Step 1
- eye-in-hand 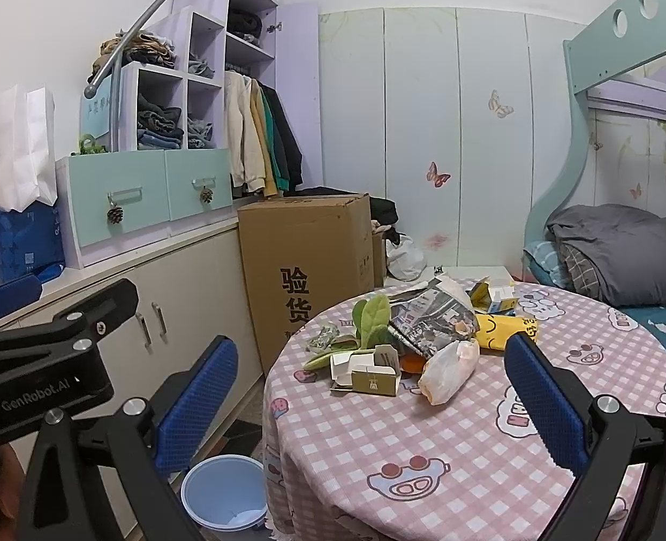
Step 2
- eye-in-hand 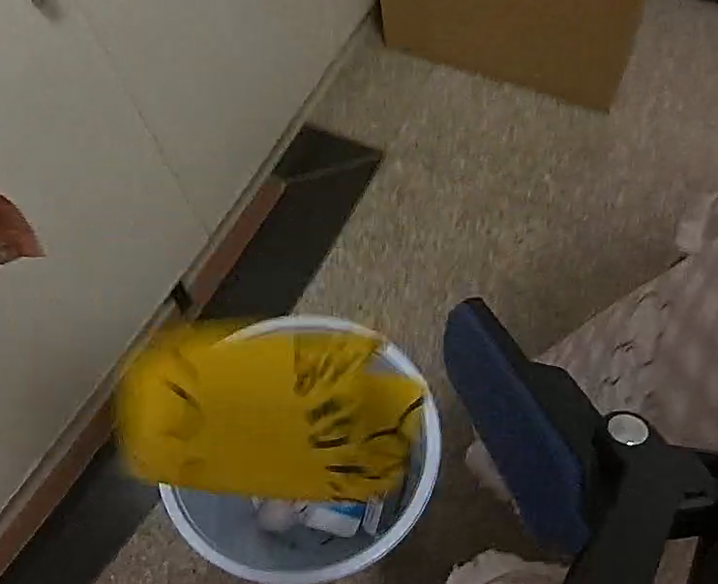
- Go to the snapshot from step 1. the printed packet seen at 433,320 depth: 38.0cm.
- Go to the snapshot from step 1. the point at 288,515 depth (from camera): 40.0cm.
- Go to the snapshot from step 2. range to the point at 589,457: 8.1cm.
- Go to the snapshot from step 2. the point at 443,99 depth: 96.3cm.
